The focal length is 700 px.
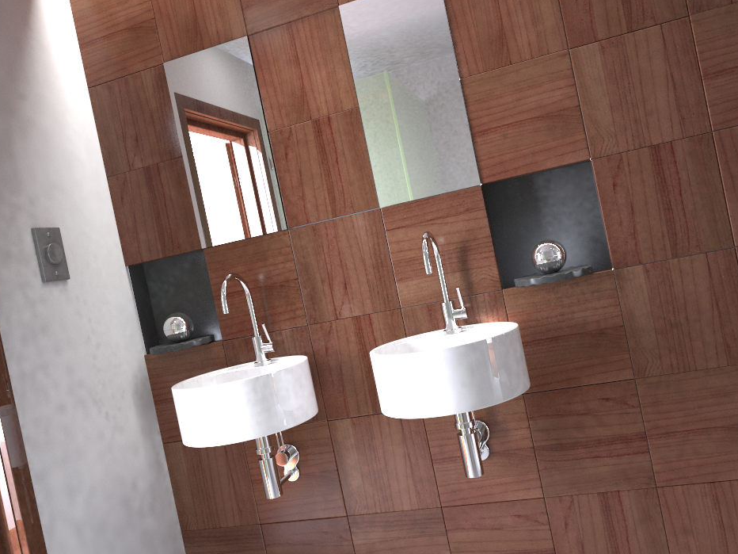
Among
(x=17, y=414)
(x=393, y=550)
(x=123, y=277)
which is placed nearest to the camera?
(x=17, y=414)

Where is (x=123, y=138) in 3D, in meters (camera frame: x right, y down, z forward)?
(-0.85, -0.48, 2.41)

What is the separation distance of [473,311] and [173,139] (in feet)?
3.79

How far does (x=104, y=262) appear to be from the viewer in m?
2.34

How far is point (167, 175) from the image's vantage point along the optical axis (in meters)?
2.38

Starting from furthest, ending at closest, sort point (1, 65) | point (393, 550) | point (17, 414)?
1. point (393, 550)
2. point (1, 65)
3. point (17, 414)

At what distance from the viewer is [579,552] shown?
2.09 meters

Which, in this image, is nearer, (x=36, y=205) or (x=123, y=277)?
(x=36, y=205)

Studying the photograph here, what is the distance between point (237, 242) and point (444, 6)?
3.22 ft

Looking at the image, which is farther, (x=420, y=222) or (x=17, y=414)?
(x=420, y=222)

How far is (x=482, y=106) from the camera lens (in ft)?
6.80

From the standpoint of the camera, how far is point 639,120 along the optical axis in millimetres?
1960

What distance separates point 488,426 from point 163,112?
4.84ft

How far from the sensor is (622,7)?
1.95m

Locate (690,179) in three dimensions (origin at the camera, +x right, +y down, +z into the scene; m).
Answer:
(0.88, -0.27, 1.94)

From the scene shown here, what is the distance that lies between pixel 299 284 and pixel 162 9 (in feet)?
3.38

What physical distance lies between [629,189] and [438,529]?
1.18 metres

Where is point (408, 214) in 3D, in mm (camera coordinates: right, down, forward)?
(123, -192, 2158)

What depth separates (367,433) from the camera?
7.38ft

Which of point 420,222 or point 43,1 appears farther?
point 43,1

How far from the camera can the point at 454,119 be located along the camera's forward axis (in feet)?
6.87

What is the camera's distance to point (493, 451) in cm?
214

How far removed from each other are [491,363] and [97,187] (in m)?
1.48
